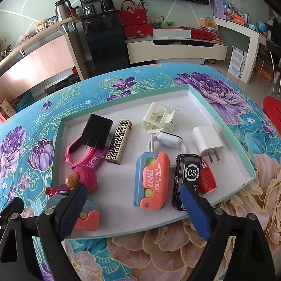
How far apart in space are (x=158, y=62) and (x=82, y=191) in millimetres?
1522

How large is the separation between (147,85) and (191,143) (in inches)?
7.50

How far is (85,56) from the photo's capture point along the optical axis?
3.768 feet

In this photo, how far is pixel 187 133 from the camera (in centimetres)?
22.0

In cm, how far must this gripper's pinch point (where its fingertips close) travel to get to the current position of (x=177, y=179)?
5.5

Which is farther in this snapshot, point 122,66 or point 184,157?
point 122,66

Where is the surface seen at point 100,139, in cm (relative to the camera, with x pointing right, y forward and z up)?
(-5.8, 18.5, 0.2)

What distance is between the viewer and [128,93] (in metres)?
0.307

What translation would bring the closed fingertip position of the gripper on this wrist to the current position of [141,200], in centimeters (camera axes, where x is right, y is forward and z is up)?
(0.8, 1.8, -2.5)

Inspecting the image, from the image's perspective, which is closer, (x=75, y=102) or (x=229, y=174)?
(x=229, y=174)

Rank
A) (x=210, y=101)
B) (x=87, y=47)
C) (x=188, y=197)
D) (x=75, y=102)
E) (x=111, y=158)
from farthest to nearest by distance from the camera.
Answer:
(x=87, y=47), (x=75, y=102), (x=210, y=101), (x=111, y=158), (x=188, y=197)

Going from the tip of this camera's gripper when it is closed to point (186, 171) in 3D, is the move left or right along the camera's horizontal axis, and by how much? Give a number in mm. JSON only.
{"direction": "right", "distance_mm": 58}

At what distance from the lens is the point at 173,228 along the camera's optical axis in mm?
137

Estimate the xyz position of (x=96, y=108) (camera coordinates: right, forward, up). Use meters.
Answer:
(-0.090, 0.254, 0.066)

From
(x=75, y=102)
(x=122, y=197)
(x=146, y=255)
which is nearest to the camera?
(x=146, y=255)

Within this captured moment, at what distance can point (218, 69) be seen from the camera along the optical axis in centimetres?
130.2

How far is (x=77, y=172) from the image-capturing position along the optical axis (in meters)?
0.150

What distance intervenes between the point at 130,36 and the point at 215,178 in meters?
1.450

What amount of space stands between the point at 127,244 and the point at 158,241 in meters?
0.040

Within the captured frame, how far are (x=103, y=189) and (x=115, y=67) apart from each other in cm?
123.9

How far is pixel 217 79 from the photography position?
0.328m

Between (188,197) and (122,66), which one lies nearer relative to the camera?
(188,197)

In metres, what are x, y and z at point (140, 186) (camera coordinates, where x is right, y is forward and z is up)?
(0.000, 0.150, -0.055)

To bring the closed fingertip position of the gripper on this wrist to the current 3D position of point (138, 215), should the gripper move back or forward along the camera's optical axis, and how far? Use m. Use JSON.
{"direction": "forward", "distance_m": 0.025}

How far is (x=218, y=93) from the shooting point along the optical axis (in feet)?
0.932

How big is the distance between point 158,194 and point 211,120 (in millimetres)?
174

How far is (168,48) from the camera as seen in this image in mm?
1088
